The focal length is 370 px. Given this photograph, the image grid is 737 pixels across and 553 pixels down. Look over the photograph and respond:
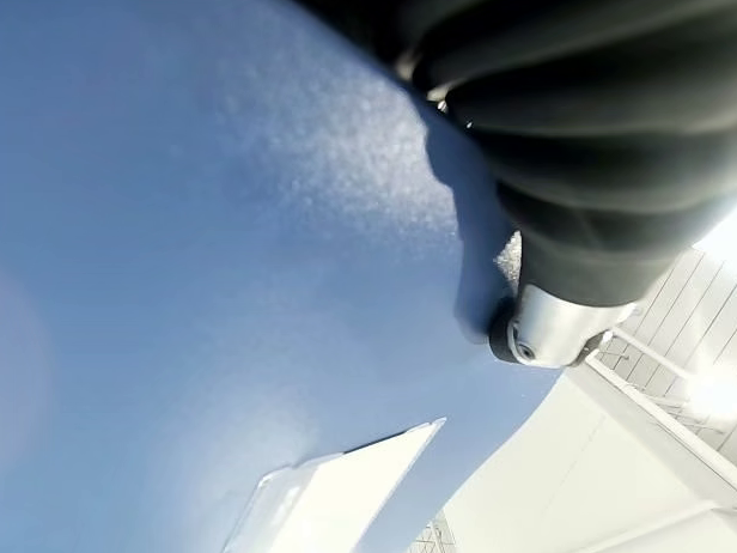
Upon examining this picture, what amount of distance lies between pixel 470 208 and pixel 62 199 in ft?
0.199

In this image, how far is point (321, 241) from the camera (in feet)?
0.202

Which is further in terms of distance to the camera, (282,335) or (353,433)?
(353,433)

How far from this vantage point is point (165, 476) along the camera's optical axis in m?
0.076

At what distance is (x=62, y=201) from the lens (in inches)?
1.78

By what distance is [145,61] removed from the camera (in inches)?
1.66

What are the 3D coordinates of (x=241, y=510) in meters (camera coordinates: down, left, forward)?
(0.061, 0.033, 0.096)

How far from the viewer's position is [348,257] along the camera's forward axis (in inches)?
2.58

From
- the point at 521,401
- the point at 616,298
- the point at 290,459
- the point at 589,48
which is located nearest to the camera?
the point at 589,48

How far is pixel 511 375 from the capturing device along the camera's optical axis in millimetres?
113

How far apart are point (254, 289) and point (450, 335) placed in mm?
51

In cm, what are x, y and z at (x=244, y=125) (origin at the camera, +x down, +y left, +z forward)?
(-1.9, 1.5, 4.9)

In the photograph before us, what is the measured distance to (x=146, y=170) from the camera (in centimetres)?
4.7

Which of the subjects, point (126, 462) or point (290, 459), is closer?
point (126, 462)

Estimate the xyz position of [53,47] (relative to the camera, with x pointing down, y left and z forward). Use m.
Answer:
(-0.022, 0.031, 0.039)

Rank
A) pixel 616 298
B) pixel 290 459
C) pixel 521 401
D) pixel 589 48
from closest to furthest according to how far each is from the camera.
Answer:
1. pixel 589 48
2. pixel 616 298
3. pixel 290 459
4. pixel 521 401

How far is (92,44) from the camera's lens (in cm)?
4.0

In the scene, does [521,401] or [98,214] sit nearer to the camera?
[98,214]

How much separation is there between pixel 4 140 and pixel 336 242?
0.040 meters

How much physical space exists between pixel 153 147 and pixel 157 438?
2.08 inches

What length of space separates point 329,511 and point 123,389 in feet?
0.270

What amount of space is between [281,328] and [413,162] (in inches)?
1.43

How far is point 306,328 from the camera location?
0.070 meters
